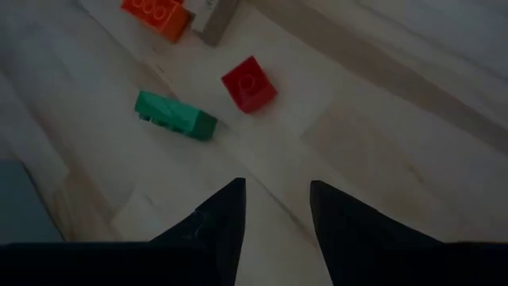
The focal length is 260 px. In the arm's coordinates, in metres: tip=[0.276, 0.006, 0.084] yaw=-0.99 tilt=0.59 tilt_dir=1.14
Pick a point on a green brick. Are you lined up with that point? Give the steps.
Green brick: pixel (170, 114)
Spot straight below the gripper: (311, 184)
Gap right in the picture ~ -0.107 m
Gap up in the picture ~ 0.056 m
Picture right, in the arm's axes = (cos(yaw), sin(yaw)) = (cos(-0.99), sin(-0.99)) = (0.549, -0.836)
Picture up, in the arm's axes = (-sin(yaw), cos(yaw)) = (0.836, 0.549)
Move = gap right * picture right + gap up * picture up = -0.107 * (0.549, -0.836) + 0.056 * (0.836, 0.549) = (-0.012, 0.120) m
New position = tip + move = (0.276, 0.006) + (-0.012, 0.120) = (0.264, 0.126) m
Distance to move = sqrt((-0.012)**2 + 0.120**2) = 0.121 m
Lined up (within 0.02 m)? 0.121 >= 0.02, so no
